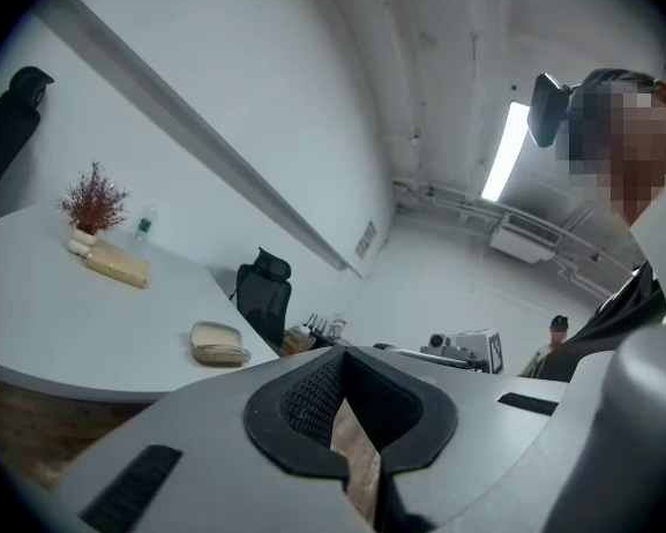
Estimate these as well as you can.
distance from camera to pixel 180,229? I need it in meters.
Somewhere near 0.889 m.
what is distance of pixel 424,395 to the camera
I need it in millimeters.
Close to 51 mm.
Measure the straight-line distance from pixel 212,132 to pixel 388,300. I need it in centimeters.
About 300.2 cm apart.
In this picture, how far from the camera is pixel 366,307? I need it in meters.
Its depth is about 2.990 m.
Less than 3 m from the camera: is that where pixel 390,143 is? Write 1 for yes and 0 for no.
1
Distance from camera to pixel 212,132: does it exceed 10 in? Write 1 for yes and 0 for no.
1
